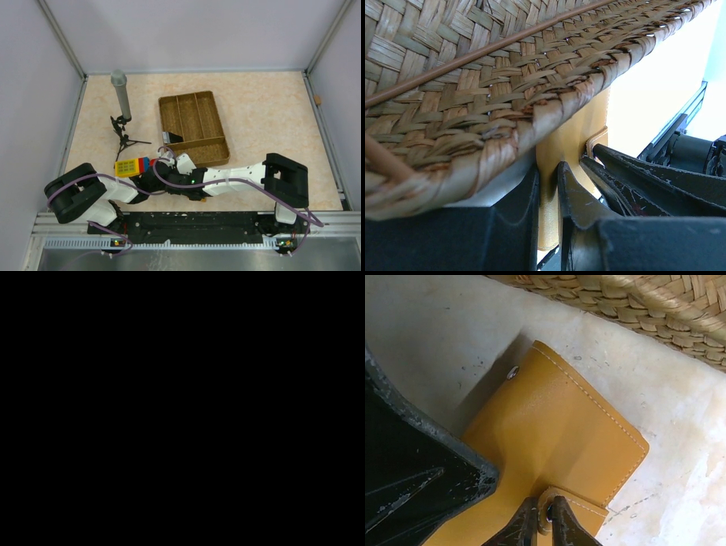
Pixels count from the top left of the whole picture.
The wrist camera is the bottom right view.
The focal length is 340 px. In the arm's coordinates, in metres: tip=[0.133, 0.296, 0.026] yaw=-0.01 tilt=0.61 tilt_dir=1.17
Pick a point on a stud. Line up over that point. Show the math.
Stud: pixel (512, 371)
Going straight down, the gripper lands at: (535, 488)
Gap right in the picture ≈ -0.011 m
Gap up in the picture ≈ 0.056 m
Picture right, in the arm's axes = (cos(yaw), sin(yaw)) = (cos(-0.01), sin(-0.01)) = (1.000, -0.010)
Picture up, in the arm's axes = (-sin(yaw), cos(yaw)) = (0.010, 1.000)
Move = gap right × picture right + gap up × picture up = -0.011 × (1.000, -0.010) + 0.056 × (0.010, 1.000) = (-0.010, 0.056) m
Goal = tip + move = (0.133, 0.296) + (-0.010, 0.056) = (0.123, 0.352) m
Length of the move = √((-0.010)² + 0.056²) = 0.057 m
Lined up before moving (within 0.02 m)? 0.057 ≥ 0.02, so no
